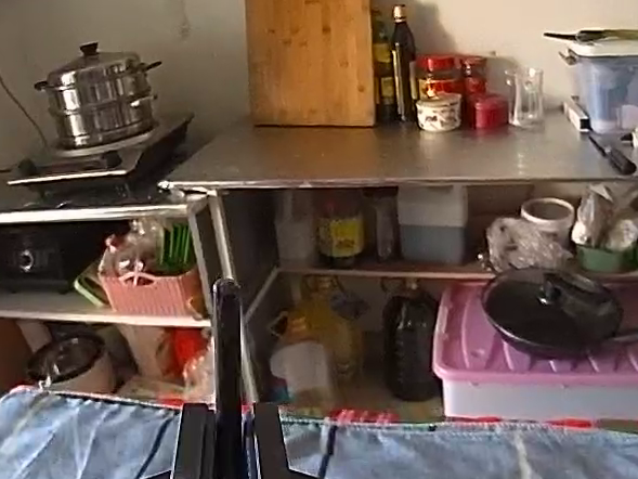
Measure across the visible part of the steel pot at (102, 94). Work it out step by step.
Real size ~ 23.5 cm
Opposite edges: (48, 102), (150, 85)
Apparent size = sqrt((150 - 48)**2 + (102 - 85)**2) = 103 px
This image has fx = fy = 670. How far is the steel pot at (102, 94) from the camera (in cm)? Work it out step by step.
Distance = focal length * real size / apparent size = 670 * 23.5 / 103 = 152.9 cm
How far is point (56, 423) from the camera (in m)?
0.661
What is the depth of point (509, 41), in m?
1.369
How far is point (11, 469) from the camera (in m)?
0.600
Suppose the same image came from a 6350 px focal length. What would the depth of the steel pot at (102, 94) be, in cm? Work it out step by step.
Distance = focal length * real size / apparent size = 6350 * 23.5 / 103 = 1448.8 cm
